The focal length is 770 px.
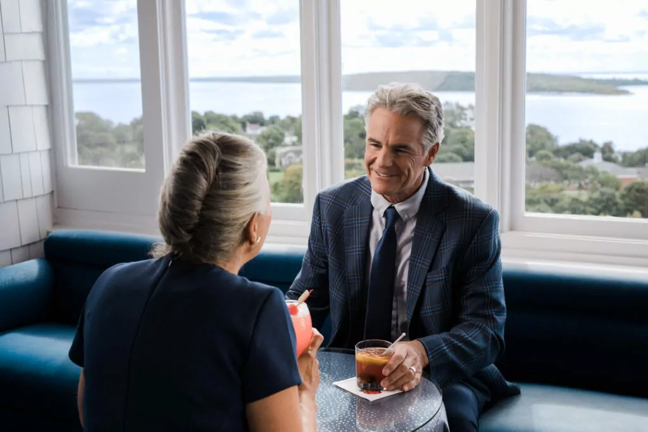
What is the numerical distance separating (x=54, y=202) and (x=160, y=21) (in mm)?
1136

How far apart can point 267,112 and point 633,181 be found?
5.12 feet

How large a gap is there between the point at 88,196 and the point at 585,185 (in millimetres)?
2392

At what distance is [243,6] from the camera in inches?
134

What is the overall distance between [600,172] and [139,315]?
2.06 meters

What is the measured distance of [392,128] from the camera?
7.07ft

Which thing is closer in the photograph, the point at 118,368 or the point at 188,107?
the point at 118,368

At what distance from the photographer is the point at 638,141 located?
2750mm

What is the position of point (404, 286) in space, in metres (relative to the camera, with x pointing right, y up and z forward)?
(0.23, -0.20, 2.20)

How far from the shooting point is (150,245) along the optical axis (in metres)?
3.28

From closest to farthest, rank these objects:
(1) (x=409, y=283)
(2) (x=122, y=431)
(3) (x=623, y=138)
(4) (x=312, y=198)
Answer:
1. (2) (x=122, y=431)
2. (1) (x=409, y=283)
3. (3) (x=623, y=138)
4. (4) (x=312, y=198)

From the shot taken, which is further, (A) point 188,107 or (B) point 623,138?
(A) point 188,107

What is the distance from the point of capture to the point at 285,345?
4.21 ft

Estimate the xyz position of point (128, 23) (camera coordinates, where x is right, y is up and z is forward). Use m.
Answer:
(-0.93, 0.92, 3.66)

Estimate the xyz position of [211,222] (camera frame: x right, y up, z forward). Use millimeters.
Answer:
(-190, -11, 1296)

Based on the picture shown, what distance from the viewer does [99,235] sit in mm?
3418

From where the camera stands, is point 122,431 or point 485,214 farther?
point 485,214

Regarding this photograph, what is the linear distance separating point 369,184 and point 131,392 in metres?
1.23

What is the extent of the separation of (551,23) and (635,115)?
0.45m

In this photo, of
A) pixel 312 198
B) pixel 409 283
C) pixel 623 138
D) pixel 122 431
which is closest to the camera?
pixel 122 431

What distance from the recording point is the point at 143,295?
128 cm

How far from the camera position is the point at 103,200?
12.6ft

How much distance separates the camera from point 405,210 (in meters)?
2.22
